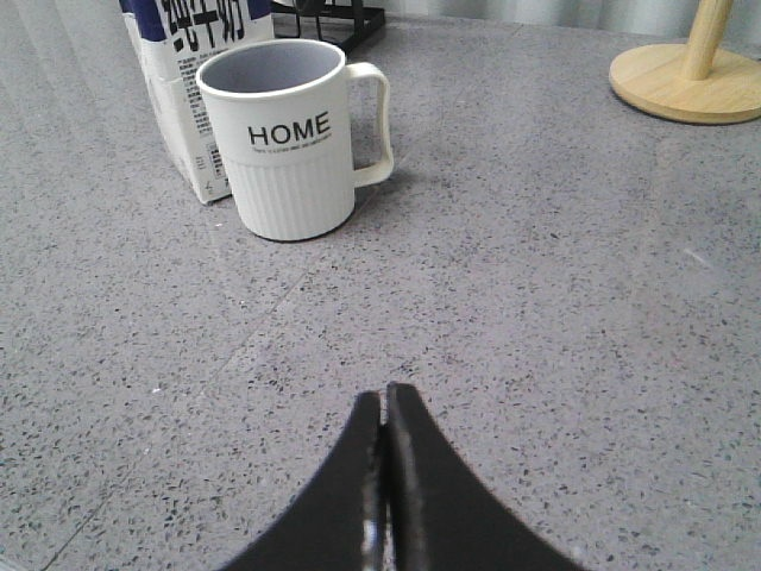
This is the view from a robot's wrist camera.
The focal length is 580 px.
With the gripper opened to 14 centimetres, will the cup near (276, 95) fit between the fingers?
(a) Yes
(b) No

a

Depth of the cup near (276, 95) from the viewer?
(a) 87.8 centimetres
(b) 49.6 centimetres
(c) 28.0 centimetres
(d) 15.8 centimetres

c

